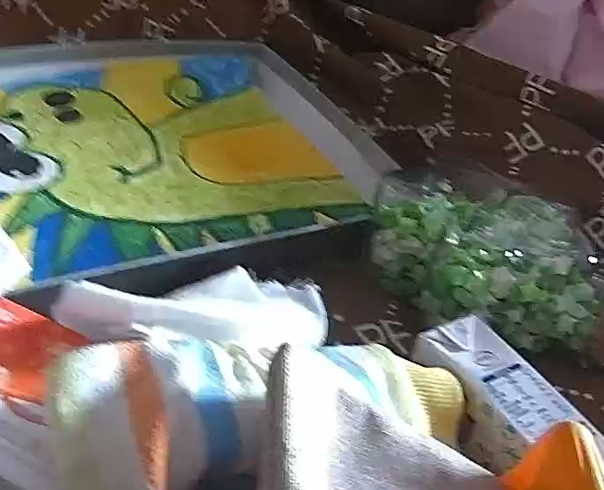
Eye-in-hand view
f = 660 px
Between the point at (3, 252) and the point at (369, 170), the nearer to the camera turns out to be the point at (3, 252).
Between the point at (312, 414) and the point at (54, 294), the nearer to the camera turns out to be the point at (312, 414).
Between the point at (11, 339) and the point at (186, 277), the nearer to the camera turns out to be the point at (11, 339).
